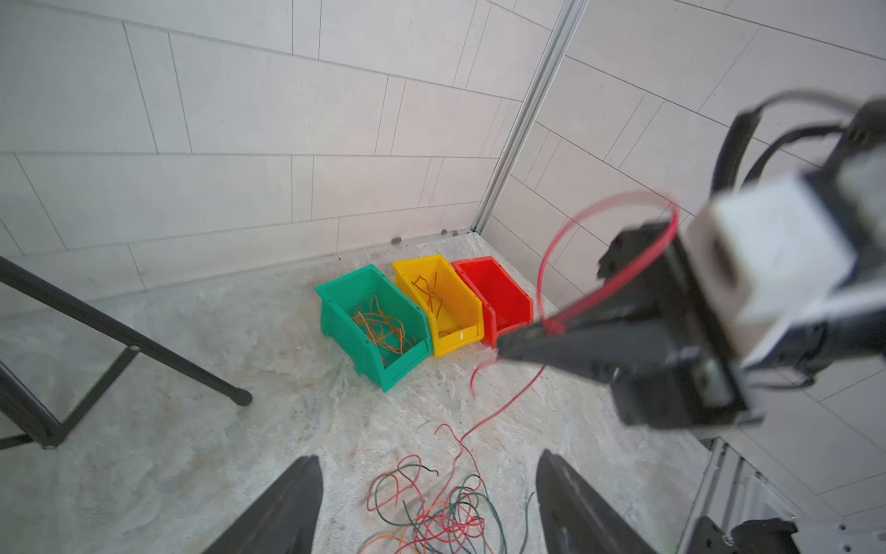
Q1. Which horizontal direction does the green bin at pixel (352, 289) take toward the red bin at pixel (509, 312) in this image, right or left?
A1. right

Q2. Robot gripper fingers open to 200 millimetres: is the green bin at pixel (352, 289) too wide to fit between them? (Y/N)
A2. N

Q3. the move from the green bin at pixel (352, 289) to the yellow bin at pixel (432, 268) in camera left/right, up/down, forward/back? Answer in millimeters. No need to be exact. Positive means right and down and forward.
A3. (138, -41, 99)

